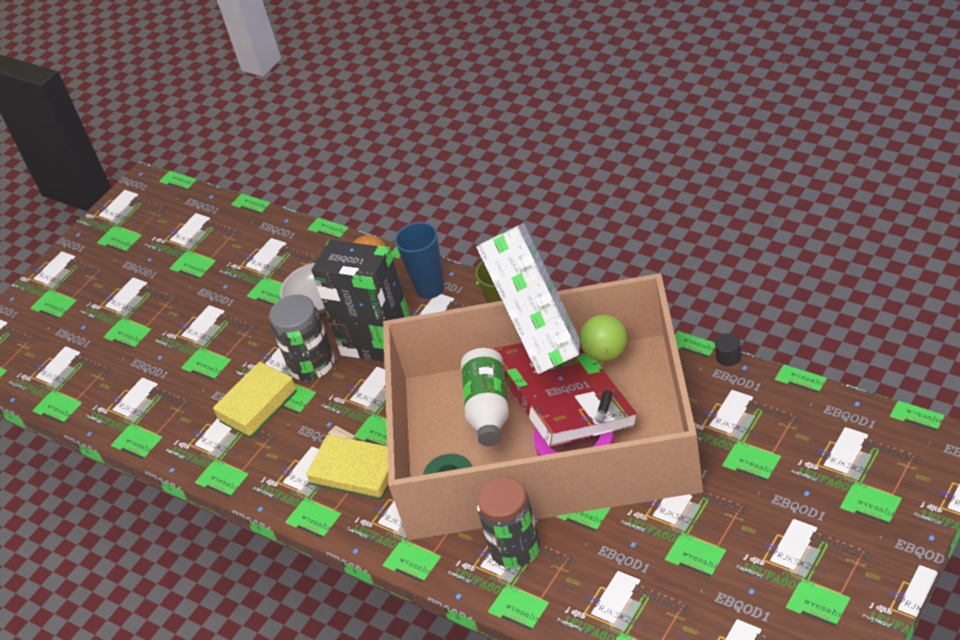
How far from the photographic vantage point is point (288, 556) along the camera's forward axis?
9.888 feet

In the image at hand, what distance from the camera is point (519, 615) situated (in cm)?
195.1

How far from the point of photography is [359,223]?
3.669 metres

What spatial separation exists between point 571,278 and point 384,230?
0.498 meters

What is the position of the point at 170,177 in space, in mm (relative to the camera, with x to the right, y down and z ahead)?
(-546, -251, 2707)

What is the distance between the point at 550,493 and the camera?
2014mm

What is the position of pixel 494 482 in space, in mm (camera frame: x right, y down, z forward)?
(19, 207, 1957)

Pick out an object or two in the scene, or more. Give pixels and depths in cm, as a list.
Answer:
- box [359,295]: 220.3 cm
- bottle [484,394]: 203.8 cm

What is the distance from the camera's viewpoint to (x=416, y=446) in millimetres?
2172

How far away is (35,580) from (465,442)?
1317 millimetres

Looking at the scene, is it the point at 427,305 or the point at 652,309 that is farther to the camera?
the point at 427,305

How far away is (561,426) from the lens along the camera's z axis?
6.655 feet

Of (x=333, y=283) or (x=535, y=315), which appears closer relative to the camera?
(x=535, y=315)

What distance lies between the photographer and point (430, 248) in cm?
230.1

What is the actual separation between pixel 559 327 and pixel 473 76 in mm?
2161

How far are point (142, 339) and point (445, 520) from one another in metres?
0.668

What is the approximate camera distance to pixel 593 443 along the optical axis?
2120 millimetres

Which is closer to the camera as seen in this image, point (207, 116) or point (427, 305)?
point (427, 305)
